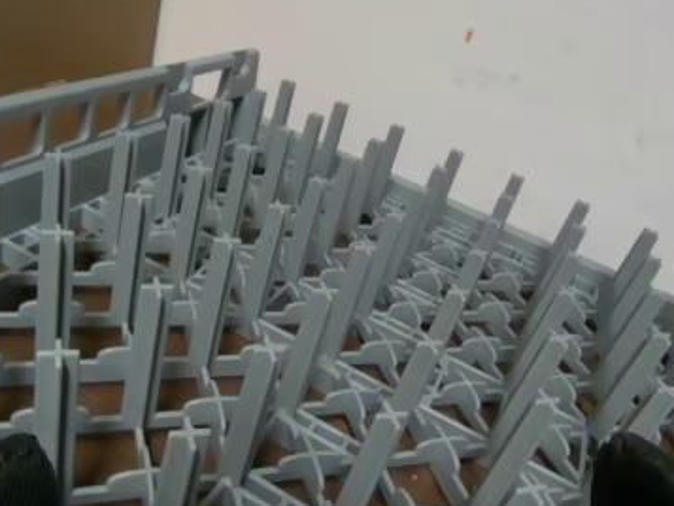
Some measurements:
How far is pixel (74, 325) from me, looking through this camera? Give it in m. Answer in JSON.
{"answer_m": 0.327}

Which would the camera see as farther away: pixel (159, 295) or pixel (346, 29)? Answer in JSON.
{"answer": "pixel (346, 29)"}

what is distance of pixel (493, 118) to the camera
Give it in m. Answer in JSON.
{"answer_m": 0.583}

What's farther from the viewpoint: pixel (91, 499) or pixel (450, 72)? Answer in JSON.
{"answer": "pixel (450, 72)"}

